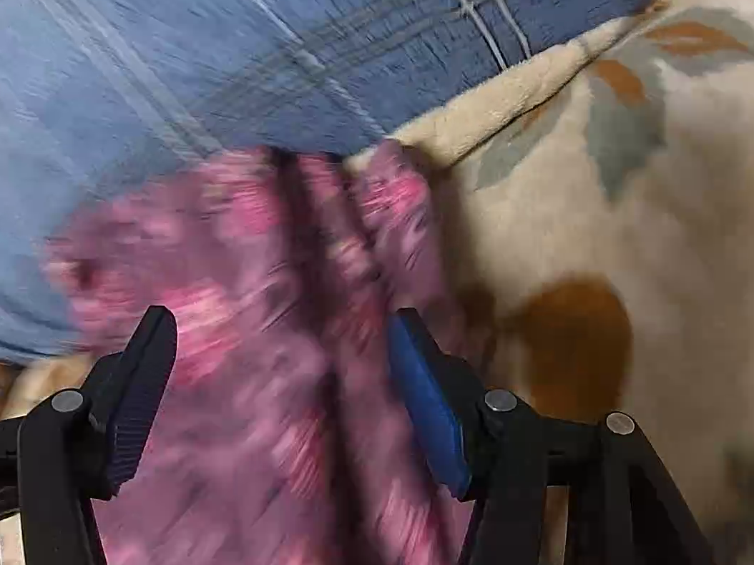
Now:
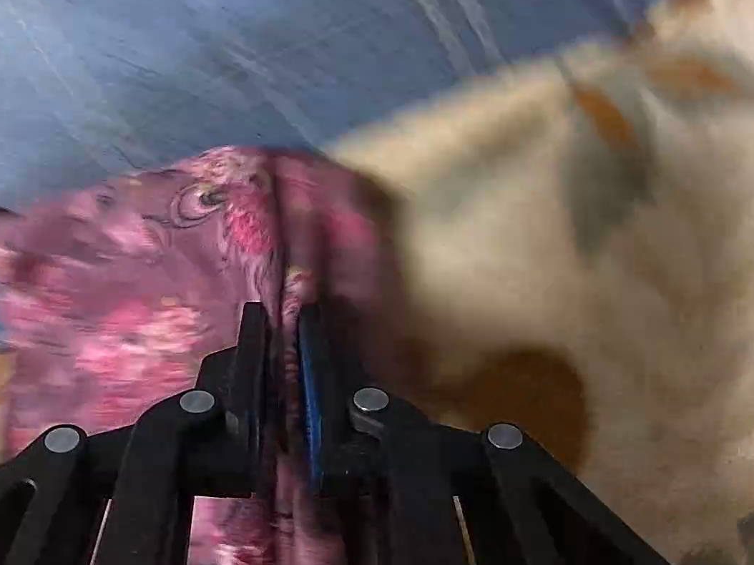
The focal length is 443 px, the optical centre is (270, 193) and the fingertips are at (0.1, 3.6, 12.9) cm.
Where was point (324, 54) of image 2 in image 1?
[381, 51]
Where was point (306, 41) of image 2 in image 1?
[365, 40]
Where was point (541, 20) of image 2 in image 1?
[563, 8]
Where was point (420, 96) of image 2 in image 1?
[469, 85]
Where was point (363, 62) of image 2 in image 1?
[415, 56]
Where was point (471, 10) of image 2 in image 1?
[501, 4]
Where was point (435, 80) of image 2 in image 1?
[481, 71]
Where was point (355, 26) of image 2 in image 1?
[404, 23]
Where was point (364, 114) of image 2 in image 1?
[421, 102]
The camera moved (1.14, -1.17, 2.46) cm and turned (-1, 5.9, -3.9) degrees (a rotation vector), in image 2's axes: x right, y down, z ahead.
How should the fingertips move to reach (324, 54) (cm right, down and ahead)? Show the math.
Match in image 1: (381, 51)
Lens distortion: too large to triangulate
Depth ≈ 16.2 cm
Right of the camera ≈ 2.0 cm
Down from the camera ≈ -5.3 cm
From the fingertips = (right, down, depth) - fingertips = (2.0, -5.3, 16.2) - (0.1, 3.6, 12.9) = (1.9, -8.9, 3.3) cm
Would closing now pinch that exact spot? no
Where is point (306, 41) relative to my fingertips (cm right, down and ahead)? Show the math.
Match in image 1: (365, 40)
Lens distortion: too large to triangulate
Depth ≈ 16.0 cm
Right of the camera ≈ 1.3 cm
Down from the camera ≈ -5.8 cm
From the fingertips = (right, down, depth) - fingertips = (1.3, -5.8, 16.0) - (0.1, 3.6, 12.9) = (1.2, -9.4, 3.1) cm
Would closing now pinch that exact spot? no
